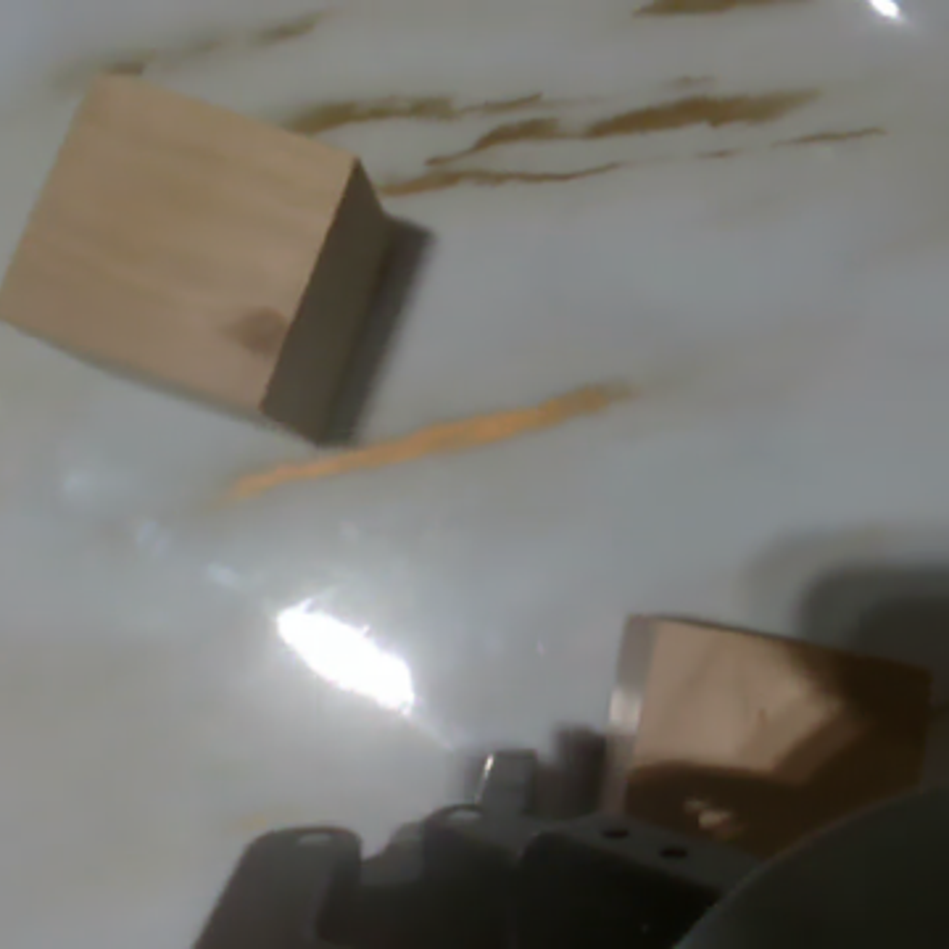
**How wide must the gripper open to fit around the block at x=204, y=246, in inches? Leave out the unit.**
2.5

**Depth estimate for the block at x=204, y=246, please. (in inches) Leave out the unit.**
8.3

